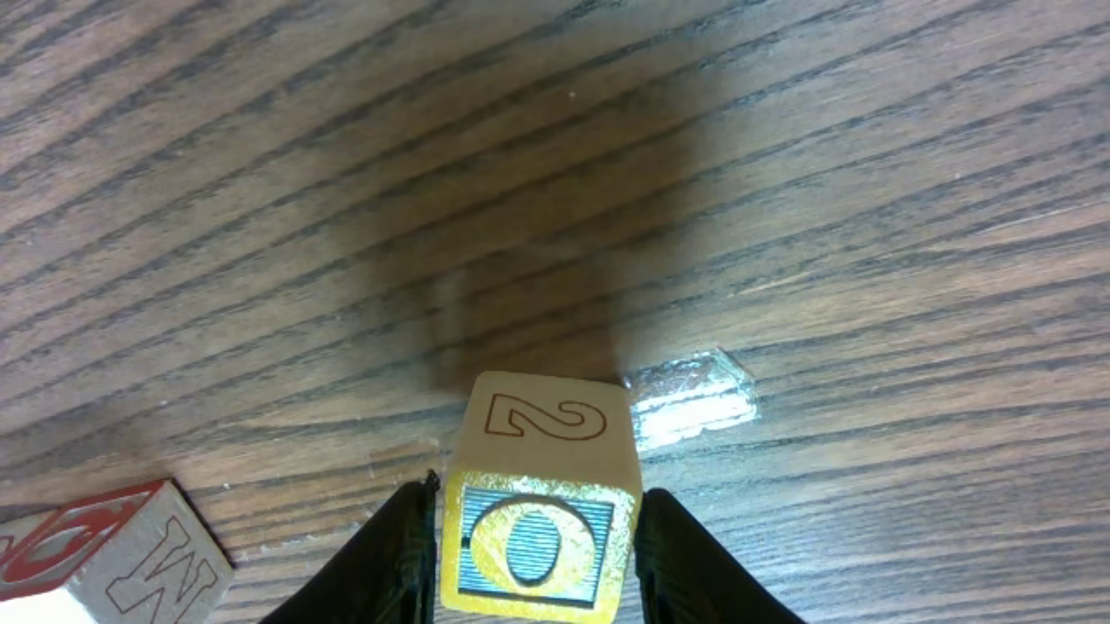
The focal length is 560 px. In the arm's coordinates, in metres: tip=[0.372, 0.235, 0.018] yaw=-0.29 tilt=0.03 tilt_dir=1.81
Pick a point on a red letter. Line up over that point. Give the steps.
Red letter: at (71, 536)
Where the gripper would land: (548, 515)
Gap right in the image ≈ -0.099 m
Gap up in the image ≈ -0.020 m
Image right, in the arm's axes = (cos(yaw), sin(yaw)) = (cos(-0.29), sin(-0.29)) = (0.958, -0.286)
Image up, in the arm's axes = (-sin(yaw), cos(yaw)) = (0.286, 0.958)
Move = gap right · image right + gap up · image up = -0.099 · (0.958, -0.286) + (-0.020) · (0.286, 0.958) = (-0.101, 0.009) m
New position = tip + move = (0.372, 0.235) + (-0.101, 0.009) = (0.271, 0.244) m
Length of the move = √((-0.101)² + 0.009²) = 0.101 m
Lined up to begin with (within 0.02 m)? 0.101 ≥ 0.02, so no
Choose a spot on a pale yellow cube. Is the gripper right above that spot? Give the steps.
Pale yellow cube: at (541, 468)
Where the gripper would land: (548, 515)
Gap right in the image ≈ -0.001 m
Gap up in the image ≈ 0.011 m
Image right, in the arm's axes = (cos(yaw), sin(yaw)) = (cos(-0.29), sin(-0.29)) = (0.958, -0.286)
Image up, in the arm's axes = (-sin(yaw), cos(yaw)) = (0.286, 0.958)
Move = gap right · image right + gap up · image up = -0.001 · (0.958, -0.286) + 0.011 · (0.286, 0.958) = (0.002, 0.011) m
New position = tip + move = (0.372, 0.235) + (0.002, 0.011) = (0.374, 0.246) m
Length of the move = √(0.002² + 0.011²) = 0.011 m
Lined up (within 0.02 m)? 0.011 < 0.02, so yes
